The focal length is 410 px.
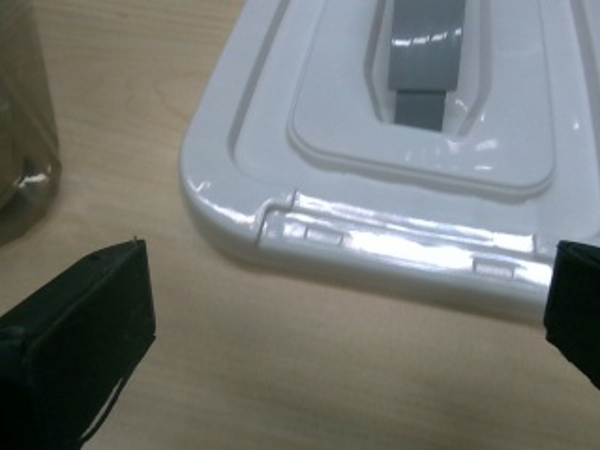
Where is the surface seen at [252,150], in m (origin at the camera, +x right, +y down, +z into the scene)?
(-0.017, -0.027, 0.149)

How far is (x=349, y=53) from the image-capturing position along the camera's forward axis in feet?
0.568

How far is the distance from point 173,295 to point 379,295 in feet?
0.216

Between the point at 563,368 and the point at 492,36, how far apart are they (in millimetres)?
143

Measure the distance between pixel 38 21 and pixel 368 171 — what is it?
0.182 metres

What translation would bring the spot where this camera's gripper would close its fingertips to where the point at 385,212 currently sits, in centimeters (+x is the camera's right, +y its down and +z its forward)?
(1.6, -1.1, 2.4)

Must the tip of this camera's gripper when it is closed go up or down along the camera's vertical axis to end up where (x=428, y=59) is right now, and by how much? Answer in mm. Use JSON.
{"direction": "up", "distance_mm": 65}

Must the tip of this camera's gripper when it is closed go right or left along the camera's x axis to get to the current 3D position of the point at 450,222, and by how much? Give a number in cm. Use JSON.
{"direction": "right", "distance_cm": 3.8}

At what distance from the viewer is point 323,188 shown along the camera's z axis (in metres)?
0.141

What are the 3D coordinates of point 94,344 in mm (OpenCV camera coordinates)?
(-33, 19, 66)

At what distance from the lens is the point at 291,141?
149 millimetres

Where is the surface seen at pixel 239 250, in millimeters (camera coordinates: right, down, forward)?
(-20, 8, 133)

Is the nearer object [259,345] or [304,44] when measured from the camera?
[259,345]

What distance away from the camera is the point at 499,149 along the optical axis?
144mm

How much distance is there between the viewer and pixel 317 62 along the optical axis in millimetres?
171

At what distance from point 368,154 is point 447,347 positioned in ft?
0.225

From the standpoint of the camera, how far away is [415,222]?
135 mm

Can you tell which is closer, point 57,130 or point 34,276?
point 34,276

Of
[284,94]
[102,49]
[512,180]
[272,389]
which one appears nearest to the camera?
[272,389]

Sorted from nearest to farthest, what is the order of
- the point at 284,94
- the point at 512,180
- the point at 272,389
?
1. the point at 272,389
2. the point at 512,180
3. the point at 284,94

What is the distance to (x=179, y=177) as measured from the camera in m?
0.140

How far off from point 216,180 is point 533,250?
0.339ft

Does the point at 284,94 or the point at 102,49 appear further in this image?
the point at 102,49

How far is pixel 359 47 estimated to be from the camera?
0.175 m

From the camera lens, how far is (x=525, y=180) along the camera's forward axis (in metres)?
0.137

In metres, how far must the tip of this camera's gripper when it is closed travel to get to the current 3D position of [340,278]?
0.021
